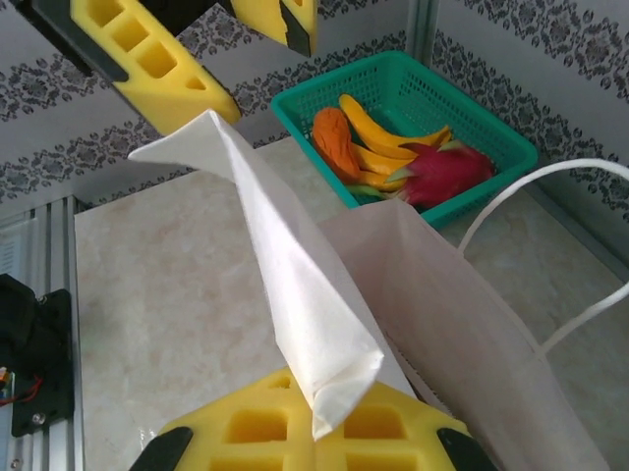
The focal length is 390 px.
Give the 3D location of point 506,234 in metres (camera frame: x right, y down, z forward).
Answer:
(0.282, -0.008, 0.566)

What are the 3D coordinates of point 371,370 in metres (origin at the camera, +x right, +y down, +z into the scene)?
(0.010, 0.022, 0.066)

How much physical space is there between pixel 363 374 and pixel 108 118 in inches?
28.11

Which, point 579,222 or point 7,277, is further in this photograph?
point 579,222

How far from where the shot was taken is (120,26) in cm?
12.7

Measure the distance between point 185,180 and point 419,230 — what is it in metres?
0.54

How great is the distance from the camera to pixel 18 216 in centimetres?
69.9

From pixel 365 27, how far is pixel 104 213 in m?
0.58

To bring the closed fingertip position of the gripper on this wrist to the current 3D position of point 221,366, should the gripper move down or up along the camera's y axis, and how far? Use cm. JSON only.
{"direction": "down", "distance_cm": 12.8}

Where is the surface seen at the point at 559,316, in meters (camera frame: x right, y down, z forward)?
(0.310, 0.097, 0.485)

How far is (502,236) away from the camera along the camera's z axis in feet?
1.85

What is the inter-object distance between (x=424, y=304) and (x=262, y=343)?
10.01 inches

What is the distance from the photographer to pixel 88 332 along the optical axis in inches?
21.50

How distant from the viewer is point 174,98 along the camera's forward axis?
0.13 meters

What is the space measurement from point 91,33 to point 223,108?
0.05 metres

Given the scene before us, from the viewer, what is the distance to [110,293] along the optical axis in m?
0.58

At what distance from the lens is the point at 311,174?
2.238ft

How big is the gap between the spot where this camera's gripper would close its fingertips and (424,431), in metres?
0.04

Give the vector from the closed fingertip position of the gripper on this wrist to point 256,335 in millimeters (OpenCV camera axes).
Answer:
(-79, 92, 423)

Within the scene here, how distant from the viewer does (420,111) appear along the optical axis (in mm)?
688

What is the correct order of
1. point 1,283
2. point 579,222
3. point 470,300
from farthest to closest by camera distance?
point 579,222, point 1,283, point 470,300

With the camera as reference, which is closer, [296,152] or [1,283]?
[1,283]

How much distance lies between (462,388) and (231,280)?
1.171 feet

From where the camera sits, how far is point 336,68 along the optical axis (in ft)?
2.46

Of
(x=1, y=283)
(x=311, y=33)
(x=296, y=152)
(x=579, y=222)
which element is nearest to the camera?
(x=311, y=33)

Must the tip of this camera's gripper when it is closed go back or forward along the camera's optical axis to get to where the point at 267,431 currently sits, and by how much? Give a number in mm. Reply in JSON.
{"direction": "back", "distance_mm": 21}
